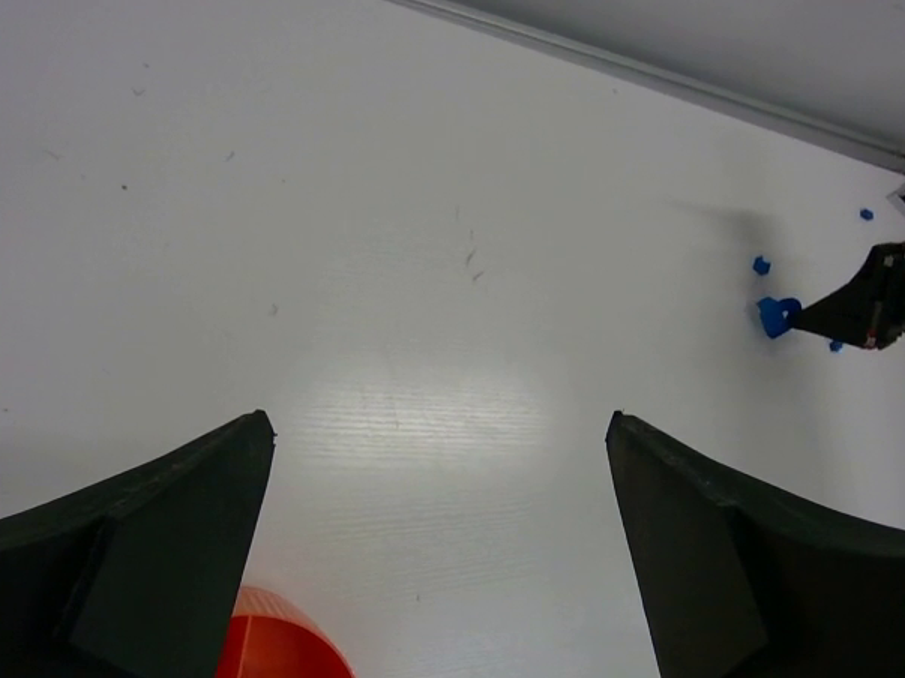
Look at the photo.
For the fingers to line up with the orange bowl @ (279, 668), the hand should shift 0.11 m left.
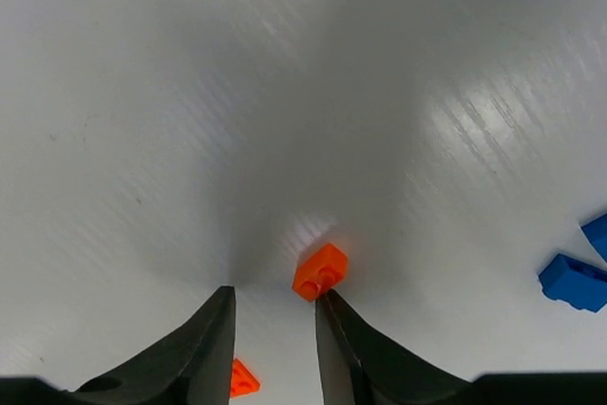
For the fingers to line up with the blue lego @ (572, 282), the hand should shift 0.08 m right.
